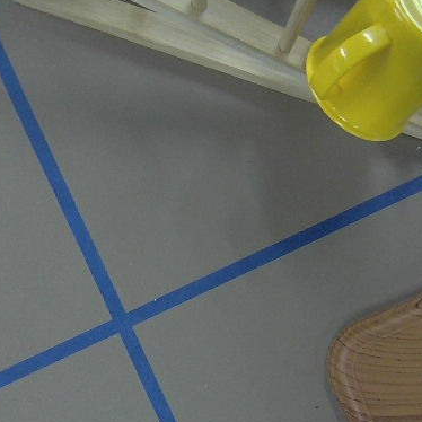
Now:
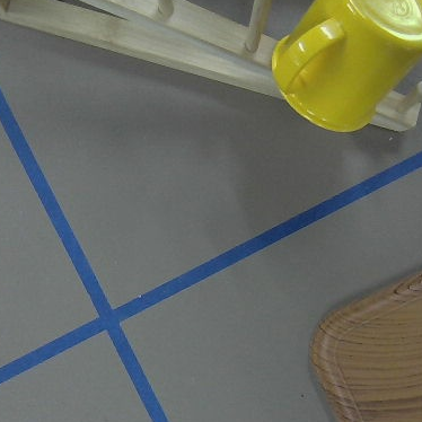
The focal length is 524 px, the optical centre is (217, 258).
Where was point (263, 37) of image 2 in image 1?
[298, 39]
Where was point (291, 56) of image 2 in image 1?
[332, 62]
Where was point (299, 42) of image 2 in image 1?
[341, 47]
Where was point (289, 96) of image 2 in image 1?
[323, 101]
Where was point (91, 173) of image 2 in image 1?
[109, 170]
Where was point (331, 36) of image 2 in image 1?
[375, 43]
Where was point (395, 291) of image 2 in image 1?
[416, 305]
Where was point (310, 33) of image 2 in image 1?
[354, 39]
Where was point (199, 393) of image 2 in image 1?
[211, 401]
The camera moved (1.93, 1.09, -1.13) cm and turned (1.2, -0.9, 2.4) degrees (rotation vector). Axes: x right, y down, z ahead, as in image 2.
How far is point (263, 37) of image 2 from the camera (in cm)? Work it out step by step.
Same point in image 1: (298, 39)
Lens distortion: small
With the camera's turn undone = (298, 39) rotated by (-1.2, 0.9, -2.4) degrees = (297, 48)
Parallax in x = 297 − 263 = 34 px
Pixels from centre = 297 − 217 = 80 px
Depth = (focal length × move right − pixels from centre × move ahead) / parallax = (524 × 1.93 − 80 × (-1.13)) / 34 = (1011.32 − (-90.4)) / 34 = 1101.72 / 34 = 32.4 cm
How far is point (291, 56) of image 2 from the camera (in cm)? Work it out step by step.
Same point in image 1: (332, 62)
Lens distortion: small
With the camera's turn undone = (332, 62) rotated by (-1.2, 0.9, -2.4) degrees = (332, 69)
Parallax in x = 332 − 291 = 41 px
Pixels from centre = 332 − 217 = 115 px
Depth = (focal length × move right − pixels from centre × move ahead) / parallax = (524 × 1.93 − 115 × (-1.13)) / 41 = (1011.32 − (-129.95)) / 41 = 1141.27 / 41 = 27.8 cm
